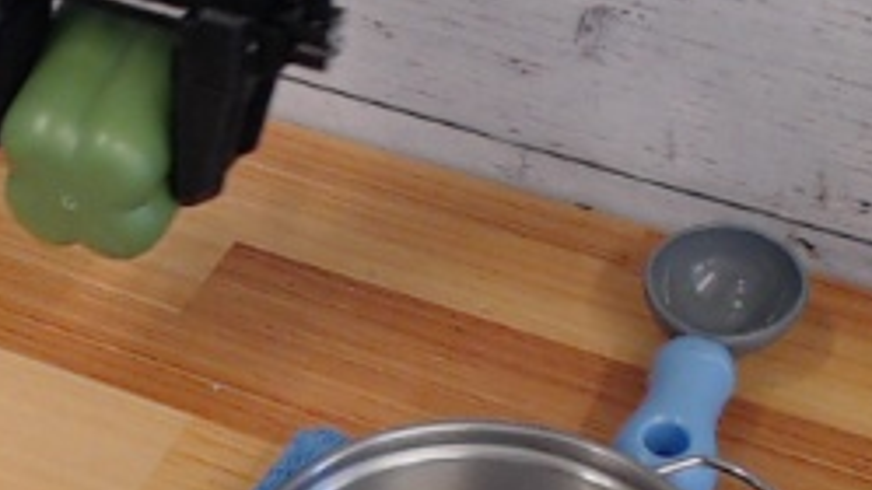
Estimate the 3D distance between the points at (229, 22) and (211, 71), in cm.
1.3
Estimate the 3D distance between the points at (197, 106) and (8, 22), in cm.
5.2
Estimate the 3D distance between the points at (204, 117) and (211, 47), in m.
0.018
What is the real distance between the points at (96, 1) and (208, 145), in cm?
3.9
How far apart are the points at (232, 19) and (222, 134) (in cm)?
2.9
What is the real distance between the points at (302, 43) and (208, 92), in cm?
2.2
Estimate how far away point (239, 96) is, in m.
0.444
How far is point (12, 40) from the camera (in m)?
0.476
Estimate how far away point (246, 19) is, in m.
0.432
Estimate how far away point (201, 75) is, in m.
0.443
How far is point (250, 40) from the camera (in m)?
0.436
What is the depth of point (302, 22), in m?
0.438
